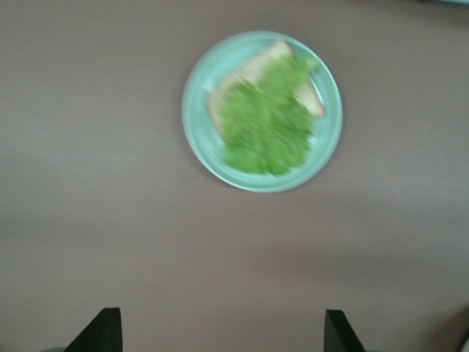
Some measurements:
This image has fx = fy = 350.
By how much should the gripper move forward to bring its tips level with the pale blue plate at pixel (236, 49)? 297 millimetres.
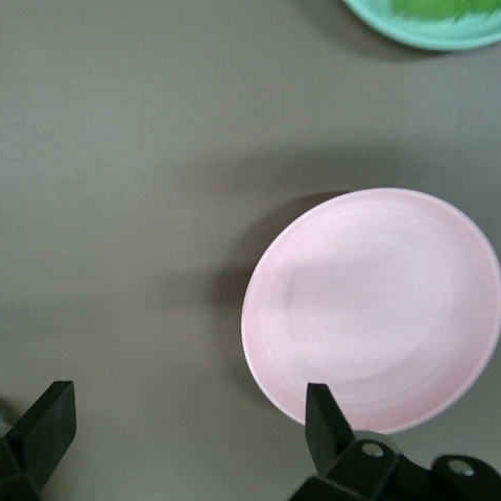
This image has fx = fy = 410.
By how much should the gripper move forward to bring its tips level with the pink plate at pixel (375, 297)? 163 millimetres.
